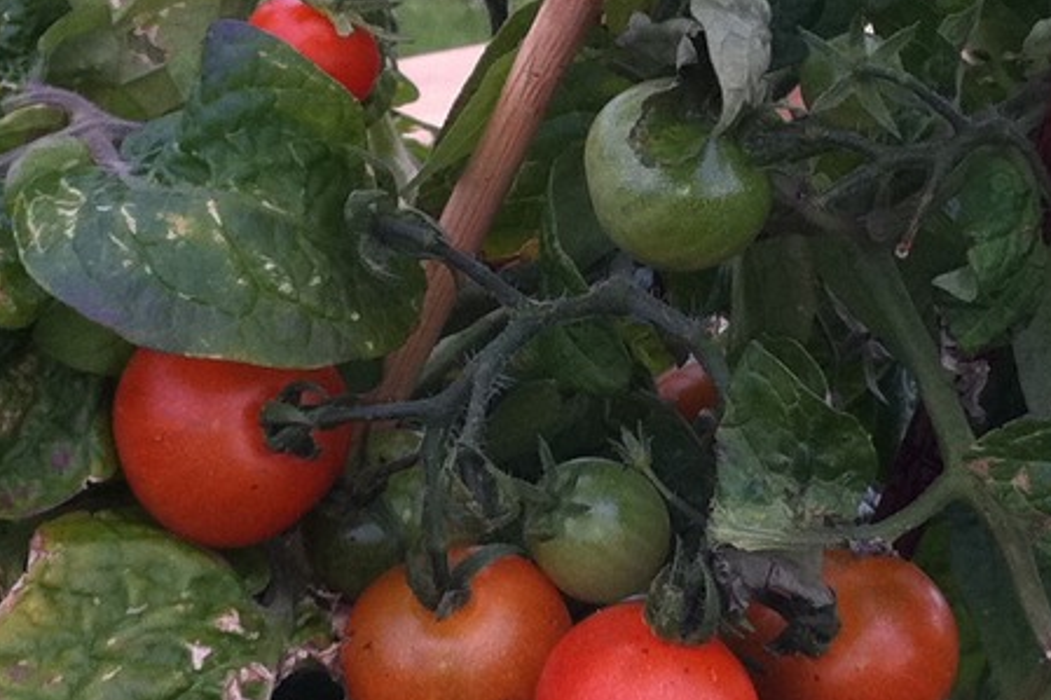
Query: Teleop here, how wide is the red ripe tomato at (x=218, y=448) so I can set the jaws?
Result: 47 mm.
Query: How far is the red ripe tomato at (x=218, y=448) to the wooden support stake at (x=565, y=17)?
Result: 113 mm.
